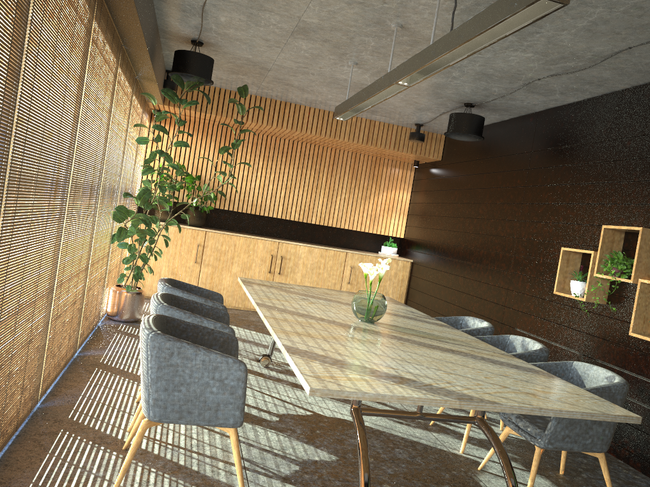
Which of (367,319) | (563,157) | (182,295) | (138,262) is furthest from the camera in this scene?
(138,262)

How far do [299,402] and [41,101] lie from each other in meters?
3.37

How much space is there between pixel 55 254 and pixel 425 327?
2.95 m

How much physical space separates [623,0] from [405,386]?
10.0 ft

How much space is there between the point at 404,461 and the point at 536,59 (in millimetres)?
3759

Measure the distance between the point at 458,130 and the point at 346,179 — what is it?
3622 millimetres

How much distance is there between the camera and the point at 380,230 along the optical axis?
1082 cm

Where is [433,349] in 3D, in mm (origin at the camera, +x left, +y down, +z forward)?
(-754, 737, 3935)

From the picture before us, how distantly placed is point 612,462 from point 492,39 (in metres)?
3.86

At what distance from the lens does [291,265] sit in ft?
32.1

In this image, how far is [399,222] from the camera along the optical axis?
10.8 m

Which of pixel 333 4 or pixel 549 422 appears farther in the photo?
pixel 333 4

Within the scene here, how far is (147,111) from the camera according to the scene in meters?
8.94

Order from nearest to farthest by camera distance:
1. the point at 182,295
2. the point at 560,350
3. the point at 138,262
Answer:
the point at 182,295 → the point at 560,350 → the point at 138,262

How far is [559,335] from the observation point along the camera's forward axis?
612cm

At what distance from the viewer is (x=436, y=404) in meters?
2.72

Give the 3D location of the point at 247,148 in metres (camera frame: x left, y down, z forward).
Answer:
(1.40, -1.72, 10.28)

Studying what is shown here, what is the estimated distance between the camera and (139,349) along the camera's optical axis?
6193mm

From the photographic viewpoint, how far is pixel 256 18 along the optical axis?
539 cm

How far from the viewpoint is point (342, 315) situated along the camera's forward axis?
4815 mm

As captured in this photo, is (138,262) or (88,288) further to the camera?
(138,262)

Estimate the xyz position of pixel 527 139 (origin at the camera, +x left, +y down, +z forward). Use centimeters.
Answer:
(-259, -133, 728)

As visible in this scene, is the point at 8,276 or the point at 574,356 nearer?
the point at 8,276
